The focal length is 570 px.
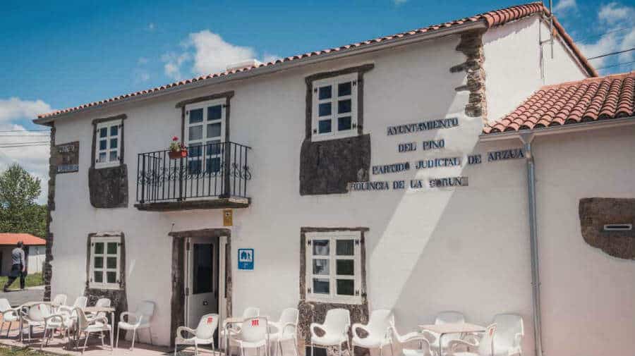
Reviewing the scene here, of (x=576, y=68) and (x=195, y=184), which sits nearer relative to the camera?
(x=195, y=184)

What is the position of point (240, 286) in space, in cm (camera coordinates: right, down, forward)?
(-139, 196, 1027)

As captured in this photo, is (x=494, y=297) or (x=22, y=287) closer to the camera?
(x=494, y=297)

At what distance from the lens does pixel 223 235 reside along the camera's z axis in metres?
10.6

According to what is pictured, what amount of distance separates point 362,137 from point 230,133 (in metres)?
2.83

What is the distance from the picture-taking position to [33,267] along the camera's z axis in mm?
39125

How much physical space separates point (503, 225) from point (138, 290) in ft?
24.4

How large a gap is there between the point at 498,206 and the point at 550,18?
17.2 feet

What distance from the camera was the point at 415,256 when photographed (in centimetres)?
848

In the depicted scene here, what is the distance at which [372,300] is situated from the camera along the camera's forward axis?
8.80 meters

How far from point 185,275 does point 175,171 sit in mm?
2057

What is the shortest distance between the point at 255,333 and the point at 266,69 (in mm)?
4525

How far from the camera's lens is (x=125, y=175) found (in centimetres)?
1205

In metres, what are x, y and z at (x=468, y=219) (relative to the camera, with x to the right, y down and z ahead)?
(2.15, 0.59, 8.09)

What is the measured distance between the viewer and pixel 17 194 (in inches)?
2088

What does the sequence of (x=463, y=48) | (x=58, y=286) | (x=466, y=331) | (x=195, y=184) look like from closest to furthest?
1. (x=466, y=331)
2. (x=463, y=48)
3. (x=195, y=184)
4. (x=58, y=286)

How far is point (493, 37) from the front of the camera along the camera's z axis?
8758 mm

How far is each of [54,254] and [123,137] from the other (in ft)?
11.1

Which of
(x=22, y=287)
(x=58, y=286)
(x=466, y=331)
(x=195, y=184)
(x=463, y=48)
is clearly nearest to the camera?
(x=466, y=331)

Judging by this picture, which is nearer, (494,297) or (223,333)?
(494,297)

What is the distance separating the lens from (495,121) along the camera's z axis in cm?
845

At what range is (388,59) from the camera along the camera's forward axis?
9.10m

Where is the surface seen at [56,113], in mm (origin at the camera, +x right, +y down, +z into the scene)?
(-6100, -1515, 13281)
